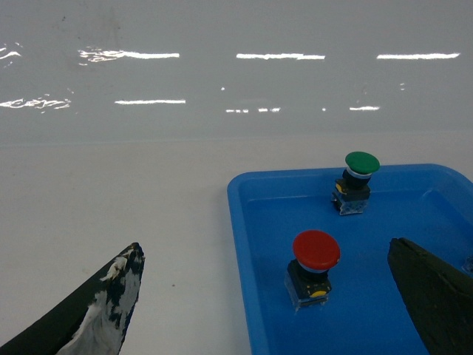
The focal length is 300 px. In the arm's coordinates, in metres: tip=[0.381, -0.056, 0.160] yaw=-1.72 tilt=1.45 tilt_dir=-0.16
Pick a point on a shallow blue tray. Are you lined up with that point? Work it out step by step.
Shallow blue tray: at (421, 203)
Spot straight below the gripper: below the picture
Error right in the picture ≈ 0.248 m
Error up in the picture ≈ 0.236 m
Picture right, in the arm's axes = (cos(yaw), sin(yaw)) = (cos(-1.72), sin(-1.72)) = (-0.149, -0.989)
Picture up, in the arm's axes = (-sin(yaw), cos(yaw)) = (0.989, -0.149)
Move = error right × picture right + error up × picture up = 0.248 × (-0.149, -0.989) + 0.236 × (0.989, -0.149) = (0.196, -0.280) m
New position = tip + move = (0.381, -0.056) + (0.196, -0.280) = (0.577, -0.336) m
Length of the move = √(0.196² + (-0.280)²) = 0.342 m
Lined up (within 0.02 m)? 0.342 ≥ 0.02, so no
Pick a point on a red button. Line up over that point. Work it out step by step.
Red button: at (315, 251)
Spot straight below the gripper: below the picture
Error right in the picture ≈ 0.056 m
Error up in the picture ≈ 0.089 m
Picture right, in the arm's axes = (cos(yaw), sin(yaw)) = (cos(-1.72), sin(-1.72)) = (-0.149, -0.989)
Picture up, in the arm's axes = (-sin(yaw), cos(yaw)) = (0.989, -0.149)
Move = error right × picture right + error up × picture up = 0.056 × (-0.149, -0.989) + 0.089 × (0.989, -0.149) = (0.080, -0.069) m
New position = tip + move = (0.381, -0.056) + (0.080, -0.069) = (0.461, -0.125) m
Length of the move = √(0.080² + (-0.069)²) = 0.106 m
Lined up already (within 0.02 m)? 0.106 ≥ 0.02, so no
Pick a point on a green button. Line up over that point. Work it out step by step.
Green button: at (363, 163)
Spot straight below the gripper: below the picture
Error right in the picture ≈ 0.138 m
Error up in the picture ≈ 0.218 m
Picture right, in the arm's axes = (cos(yaw), sin(yaw)) = (cos(-1.72), sin(-1.72)) = (-0.149, -0.989)
Picture up, in the arm's axes = (-sin(yaw), cos(yaw)) = (0.989, -0.149)
Move = error right × picture right + error up × picture up = 0.138 × (-0.149, -0.989) + 0.218 × (0.989, -0.149) = (0.195, -0.169) m
New position = tip + move = (0.381, -0.056) + (0.195, -0.169) = (0.576, -0.225) m
Length of the move = √(0.195² + (-0.169)²) = 0.258 m
Lined up already (within 0.02 m)? 0.258 ≥ 0.02, so no
